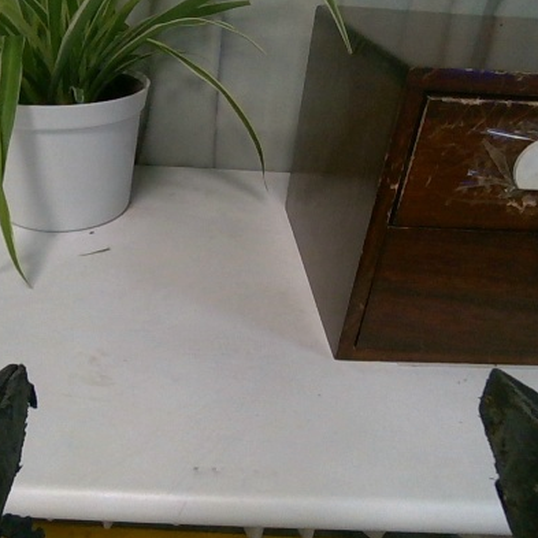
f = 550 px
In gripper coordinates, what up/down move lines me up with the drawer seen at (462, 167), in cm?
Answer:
down 3.1
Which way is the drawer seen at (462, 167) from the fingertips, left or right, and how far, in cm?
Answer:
right 14.1
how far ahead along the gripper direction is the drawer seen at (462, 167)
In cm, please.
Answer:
22.4
